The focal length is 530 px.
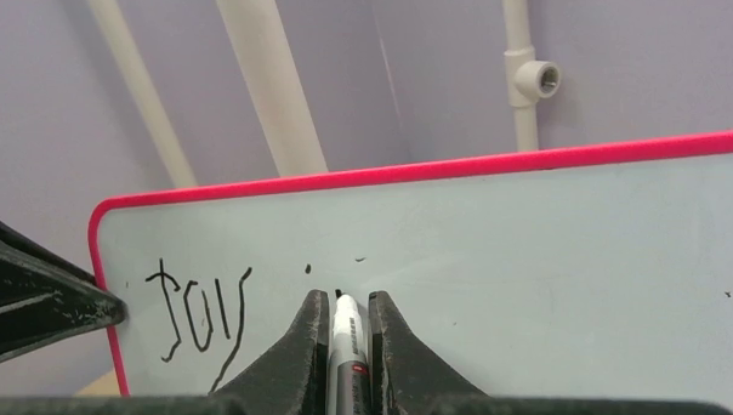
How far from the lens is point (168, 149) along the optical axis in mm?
611

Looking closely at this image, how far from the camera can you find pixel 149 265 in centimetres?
26.3

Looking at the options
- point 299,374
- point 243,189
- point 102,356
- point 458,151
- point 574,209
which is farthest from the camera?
point 458,151

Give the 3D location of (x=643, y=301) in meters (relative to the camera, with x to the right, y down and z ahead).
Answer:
(0.088, 0.030, 0.166)

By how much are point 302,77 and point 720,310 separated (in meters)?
0.645

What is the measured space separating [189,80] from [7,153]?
0.211m

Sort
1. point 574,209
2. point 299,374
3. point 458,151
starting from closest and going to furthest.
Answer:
point 299,374
point 574,209
point 458,151

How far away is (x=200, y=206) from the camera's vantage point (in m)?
0.244

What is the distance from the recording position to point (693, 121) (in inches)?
20.50

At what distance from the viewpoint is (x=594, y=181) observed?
0.168 metres

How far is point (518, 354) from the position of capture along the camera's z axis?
0.185 metres

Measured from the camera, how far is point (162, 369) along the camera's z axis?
0.884 ft

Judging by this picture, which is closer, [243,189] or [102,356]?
[243,189]

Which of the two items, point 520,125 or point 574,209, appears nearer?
point 574,209

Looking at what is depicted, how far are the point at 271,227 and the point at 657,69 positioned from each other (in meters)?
0.463

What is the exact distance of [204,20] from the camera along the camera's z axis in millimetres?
637

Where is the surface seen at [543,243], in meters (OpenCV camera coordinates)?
(0.059, 0.012, 0.177)

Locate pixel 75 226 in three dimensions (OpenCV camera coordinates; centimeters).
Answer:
(-32.9, 2.1, 58.8)

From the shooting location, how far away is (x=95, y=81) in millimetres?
576

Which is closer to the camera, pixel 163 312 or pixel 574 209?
pixel 574 209

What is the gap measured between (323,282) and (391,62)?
0.647 m

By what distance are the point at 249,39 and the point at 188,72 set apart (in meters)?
0.424

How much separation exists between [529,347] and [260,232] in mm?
120
